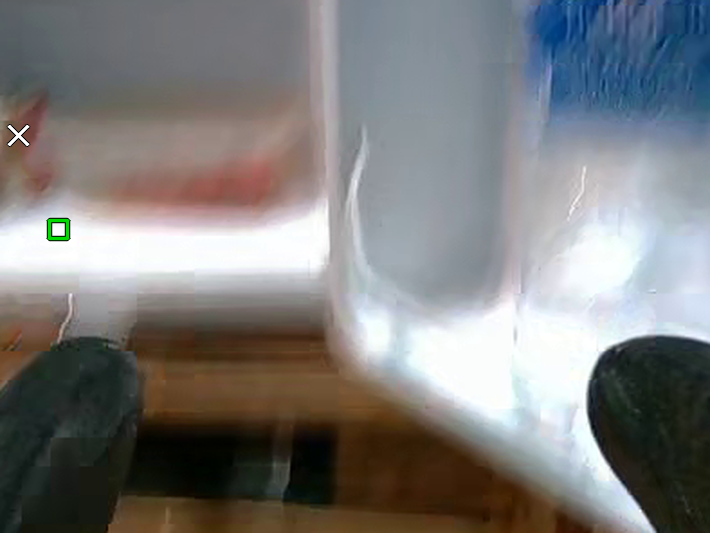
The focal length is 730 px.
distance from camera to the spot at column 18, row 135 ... 20.0 inches
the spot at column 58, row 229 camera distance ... 19.4 inches
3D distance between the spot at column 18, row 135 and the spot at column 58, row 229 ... 3.0 inches
